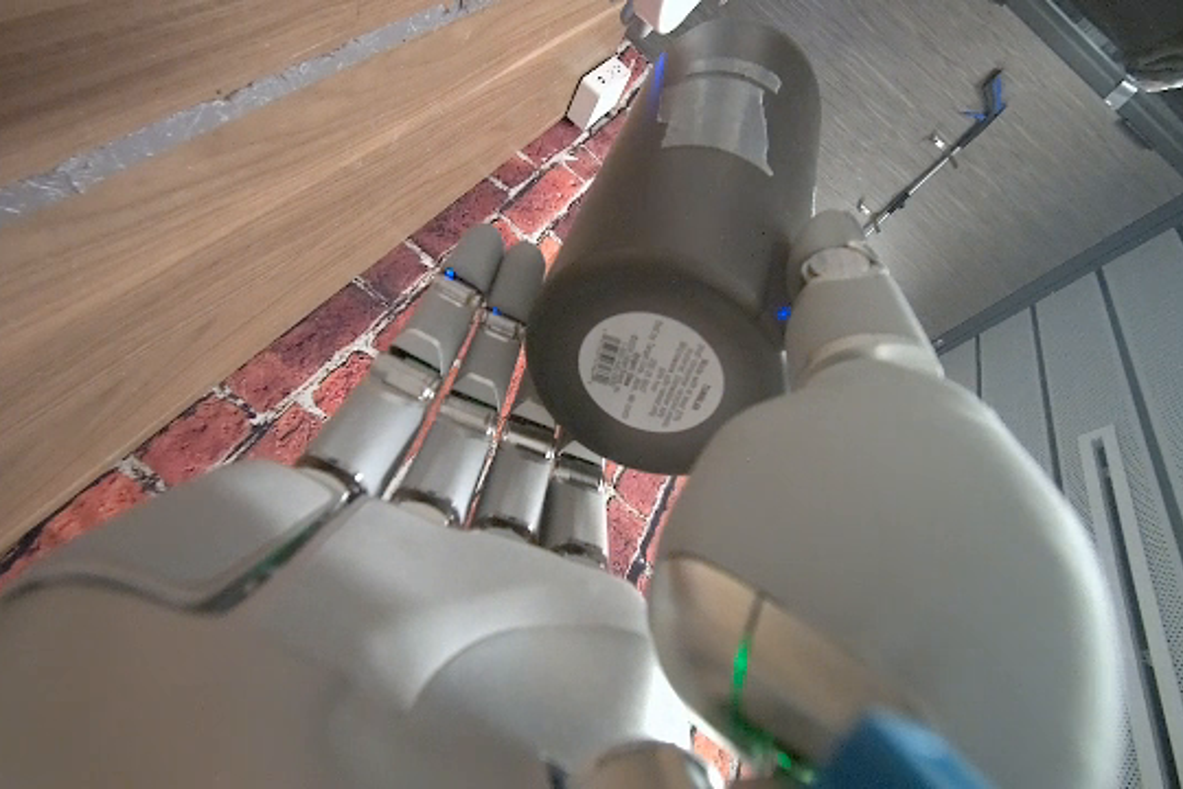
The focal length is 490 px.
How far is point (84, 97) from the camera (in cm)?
24.5
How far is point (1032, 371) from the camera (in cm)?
162.3
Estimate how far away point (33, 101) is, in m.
0.229
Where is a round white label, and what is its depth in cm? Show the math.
Pixel: (647, 395)
Edges: (651, 314), (651, 430)
Span in pixels = 430 - 314 = 116 px
Real span ≈ 2.7 cm
Depth = focal length * real span / span in pixels = 490 * 2.7 / 116 = 11.4 cm
